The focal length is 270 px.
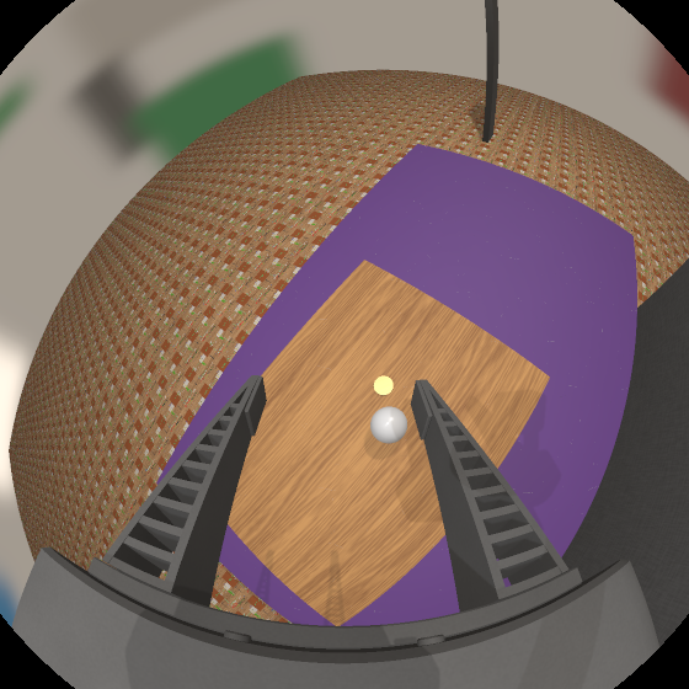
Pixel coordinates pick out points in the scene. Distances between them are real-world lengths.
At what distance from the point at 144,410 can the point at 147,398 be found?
2.89 inches

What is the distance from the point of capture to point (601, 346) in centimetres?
28.0

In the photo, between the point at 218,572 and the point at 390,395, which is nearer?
the point at 390,395

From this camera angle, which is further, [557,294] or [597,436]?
[557,294]

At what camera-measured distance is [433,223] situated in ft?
1.388

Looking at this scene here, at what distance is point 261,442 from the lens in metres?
0.345

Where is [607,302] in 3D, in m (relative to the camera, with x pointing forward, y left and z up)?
(0.298, -0.437, 0.071)

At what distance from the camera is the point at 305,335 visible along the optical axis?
392 millimetres

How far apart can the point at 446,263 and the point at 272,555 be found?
1.614 ft

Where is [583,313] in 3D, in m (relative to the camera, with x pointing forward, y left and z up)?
(0.305, -0.371, 0.049)

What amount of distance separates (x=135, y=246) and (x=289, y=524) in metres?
2.851

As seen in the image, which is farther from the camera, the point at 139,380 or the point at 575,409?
the point at 139,380

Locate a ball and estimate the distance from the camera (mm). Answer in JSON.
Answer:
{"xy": [389, 425], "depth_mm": 279}

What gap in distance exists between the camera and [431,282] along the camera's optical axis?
381 millimetres

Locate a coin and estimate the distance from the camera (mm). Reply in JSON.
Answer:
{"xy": [383, 385], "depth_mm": 338}

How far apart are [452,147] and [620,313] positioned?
6.165ft

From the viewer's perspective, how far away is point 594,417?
9.88 inches

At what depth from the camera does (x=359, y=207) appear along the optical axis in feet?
1.555

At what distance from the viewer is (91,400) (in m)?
1.395
